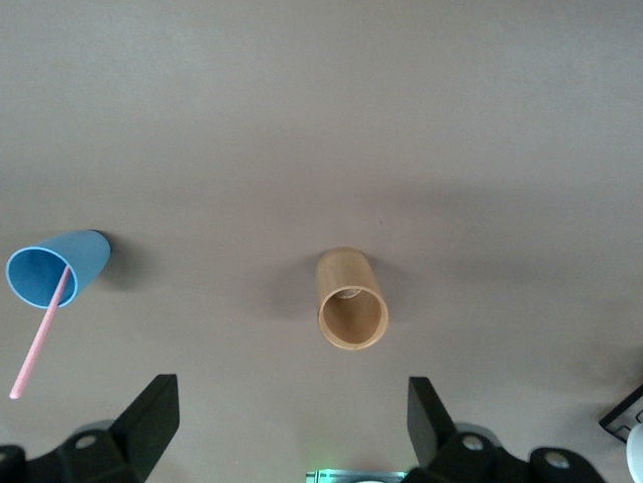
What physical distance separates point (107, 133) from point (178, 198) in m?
0.12

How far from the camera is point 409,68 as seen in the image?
47.4cm

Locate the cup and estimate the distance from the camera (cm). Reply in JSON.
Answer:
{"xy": [54, 271], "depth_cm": 49.7}

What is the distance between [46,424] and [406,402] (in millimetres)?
599

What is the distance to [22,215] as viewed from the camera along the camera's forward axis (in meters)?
0.53

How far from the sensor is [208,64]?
0.47 meters

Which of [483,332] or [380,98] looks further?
[483,332]

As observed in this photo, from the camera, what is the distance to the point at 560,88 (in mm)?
482

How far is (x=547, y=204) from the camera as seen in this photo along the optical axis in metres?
0.53

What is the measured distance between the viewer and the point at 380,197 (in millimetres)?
526

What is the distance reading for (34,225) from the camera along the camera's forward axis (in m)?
0.54

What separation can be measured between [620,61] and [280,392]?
0.65 meters

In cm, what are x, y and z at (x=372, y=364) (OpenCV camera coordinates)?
(8.1, 19.3, 61.2)

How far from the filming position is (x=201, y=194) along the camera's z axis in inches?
20.58

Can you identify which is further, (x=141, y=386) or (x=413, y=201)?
(x=141, y=386)

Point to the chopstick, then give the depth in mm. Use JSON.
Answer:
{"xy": [41, 339], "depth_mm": 434}

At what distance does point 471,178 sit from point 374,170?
130mm

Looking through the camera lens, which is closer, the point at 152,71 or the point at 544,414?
the point at 152,71

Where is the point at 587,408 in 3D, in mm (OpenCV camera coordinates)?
(446, 279, 644)
